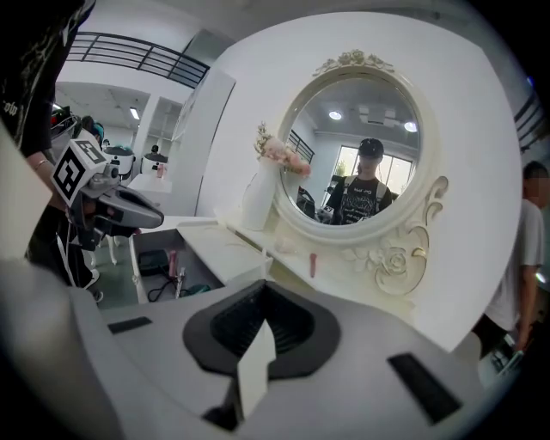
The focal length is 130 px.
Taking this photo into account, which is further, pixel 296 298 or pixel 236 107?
pixel 236 107

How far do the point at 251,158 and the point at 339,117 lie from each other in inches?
15.76

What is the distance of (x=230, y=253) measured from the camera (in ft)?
0.944

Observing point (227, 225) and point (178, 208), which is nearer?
point (227, 225)

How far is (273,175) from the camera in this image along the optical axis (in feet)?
1.294

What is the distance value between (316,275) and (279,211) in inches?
9.32

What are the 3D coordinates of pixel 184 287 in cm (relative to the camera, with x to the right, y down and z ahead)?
(-17.3, 13.7, 21.6)

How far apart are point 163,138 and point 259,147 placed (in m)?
3.505

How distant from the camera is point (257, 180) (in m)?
0.400

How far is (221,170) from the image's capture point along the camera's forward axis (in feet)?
2.585

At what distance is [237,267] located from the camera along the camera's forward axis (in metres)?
0.248

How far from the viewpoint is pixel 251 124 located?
1.953ft

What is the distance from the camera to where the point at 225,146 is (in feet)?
2.541

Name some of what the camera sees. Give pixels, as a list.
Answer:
- bystander [525, 249]

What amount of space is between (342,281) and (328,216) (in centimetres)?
18.5

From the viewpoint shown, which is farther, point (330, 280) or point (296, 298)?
point (330, 280)

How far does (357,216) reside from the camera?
30.7 cm

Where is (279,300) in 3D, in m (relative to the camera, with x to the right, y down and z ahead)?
(0.007, 0.058, 0.084)
